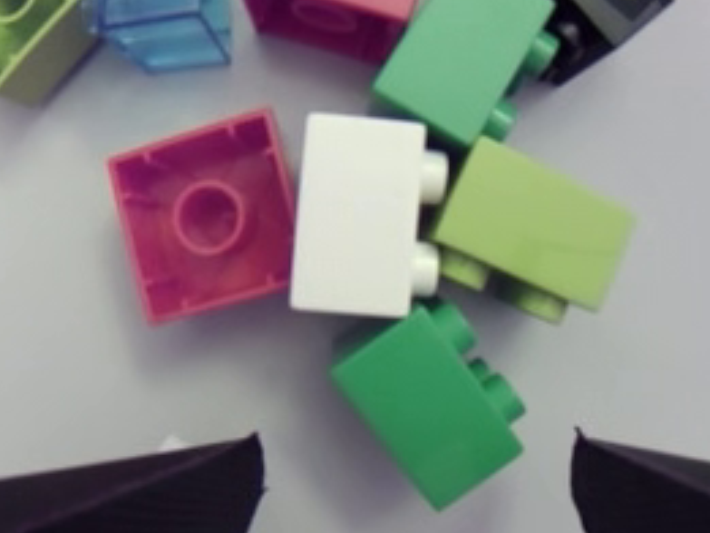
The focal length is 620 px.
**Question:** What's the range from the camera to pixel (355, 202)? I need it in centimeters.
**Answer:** Approx. 9.7 centimeters

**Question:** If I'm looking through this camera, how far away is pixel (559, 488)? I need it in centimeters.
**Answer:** Approx. 13.2 centimeters

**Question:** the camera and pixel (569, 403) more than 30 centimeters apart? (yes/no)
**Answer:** No

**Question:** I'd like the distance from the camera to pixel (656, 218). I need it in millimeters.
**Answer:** Approx. 130 millimeters

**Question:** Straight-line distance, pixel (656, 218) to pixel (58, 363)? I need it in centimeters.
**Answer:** Approx. 14.2 centimeters

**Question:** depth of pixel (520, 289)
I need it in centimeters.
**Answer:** Approx. 10.6 centimeters

